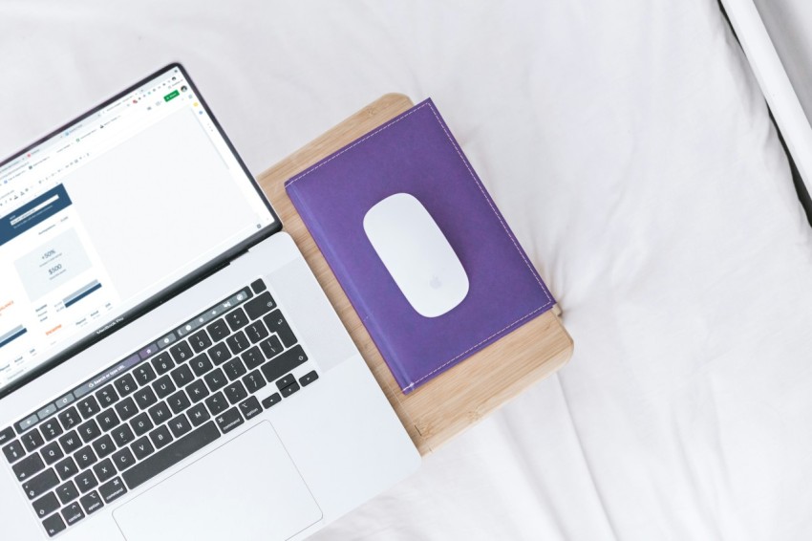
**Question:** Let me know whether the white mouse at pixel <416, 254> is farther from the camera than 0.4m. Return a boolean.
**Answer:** true

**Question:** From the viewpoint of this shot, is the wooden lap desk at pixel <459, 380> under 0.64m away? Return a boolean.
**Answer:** false

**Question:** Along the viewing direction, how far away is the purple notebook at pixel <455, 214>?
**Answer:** about 1.04m

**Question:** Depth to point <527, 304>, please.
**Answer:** about 1.03m

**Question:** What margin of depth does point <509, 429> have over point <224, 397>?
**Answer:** about 0.23m

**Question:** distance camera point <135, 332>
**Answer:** about 1.02m

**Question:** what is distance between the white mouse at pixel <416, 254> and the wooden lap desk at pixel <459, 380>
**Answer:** about 0.12m

